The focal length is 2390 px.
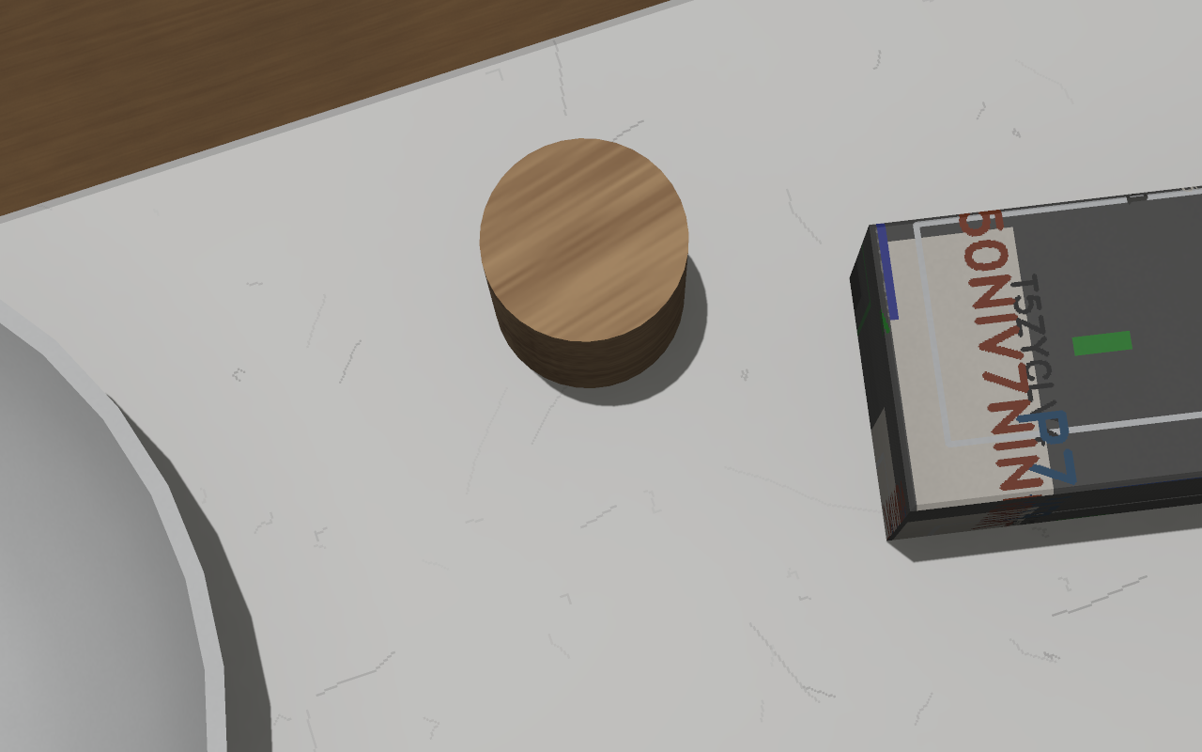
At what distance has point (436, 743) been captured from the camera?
39.8 centimetres

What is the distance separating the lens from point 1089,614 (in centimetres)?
40.1

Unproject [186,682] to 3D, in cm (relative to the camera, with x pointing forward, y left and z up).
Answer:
(37.3, 6.5, -4.8)

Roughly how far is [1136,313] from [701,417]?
7.7cm

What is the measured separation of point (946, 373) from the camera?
0.37m

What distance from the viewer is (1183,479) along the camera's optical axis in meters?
0.37

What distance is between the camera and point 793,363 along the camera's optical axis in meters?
0.41

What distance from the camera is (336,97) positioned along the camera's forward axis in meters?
1.13

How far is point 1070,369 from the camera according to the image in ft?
1.22

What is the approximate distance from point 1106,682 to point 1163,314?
6.6 centimetres

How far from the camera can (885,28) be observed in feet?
1.38

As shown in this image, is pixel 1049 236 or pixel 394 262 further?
pixel 394 262

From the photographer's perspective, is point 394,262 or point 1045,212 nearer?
point 1045,212

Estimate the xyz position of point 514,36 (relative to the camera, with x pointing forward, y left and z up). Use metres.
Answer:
(1.138, 0.041, 0.161)

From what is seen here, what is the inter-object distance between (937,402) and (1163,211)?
0.05m

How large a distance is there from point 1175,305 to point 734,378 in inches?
3.03

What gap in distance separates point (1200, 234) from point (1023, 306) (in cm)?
3.0

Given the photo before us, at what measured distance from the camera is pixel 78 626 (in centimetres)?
39.1

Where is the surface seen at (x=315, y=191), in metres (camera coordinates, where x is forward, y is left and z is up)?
(0.417, 0.050, 0.032)

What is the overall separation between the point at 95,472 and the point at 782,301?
0.12 metres
